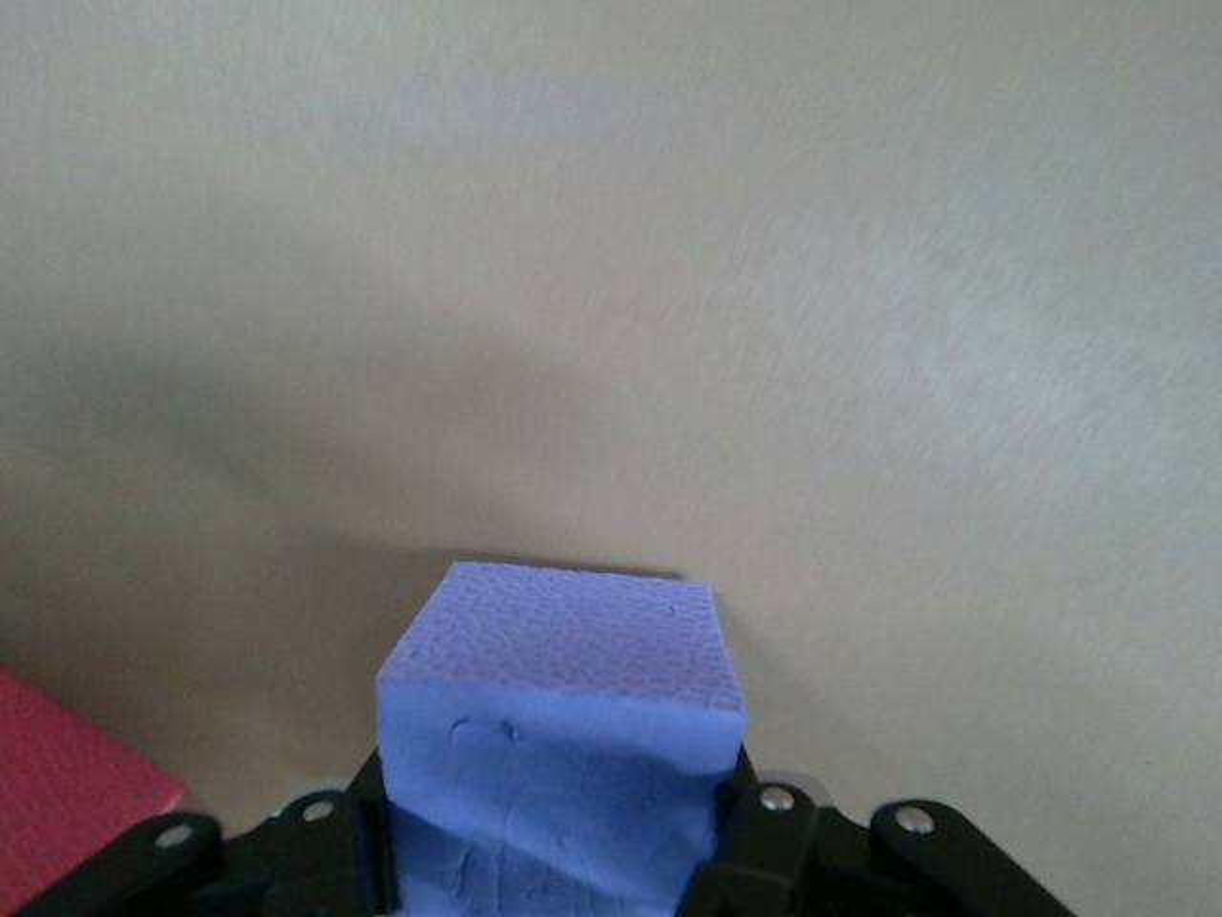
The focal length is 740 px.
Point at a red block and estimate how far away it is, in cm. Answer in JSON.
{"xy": [73, 788], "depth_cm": 16.9}
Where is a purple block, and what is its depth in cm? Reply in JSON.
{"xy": [562, 715], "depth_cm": 11.0}
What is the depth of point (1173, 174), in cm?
16.7
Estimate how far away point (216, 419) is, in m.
0.176
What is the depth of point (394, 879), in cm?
11.8
